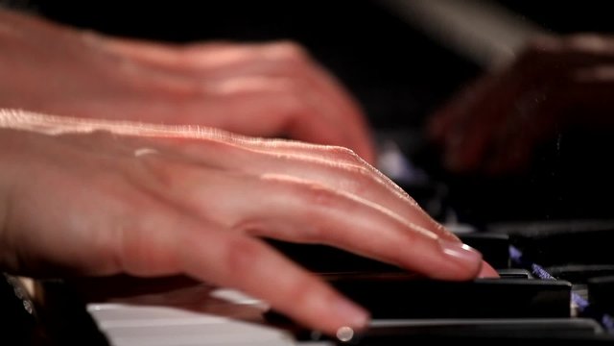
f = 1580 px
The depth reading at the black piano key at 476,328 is 46.7 cm.
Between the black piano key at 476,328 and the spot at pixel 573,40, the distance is 26.0 cm.
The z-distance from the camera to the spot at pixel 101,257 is 49.2 cm.
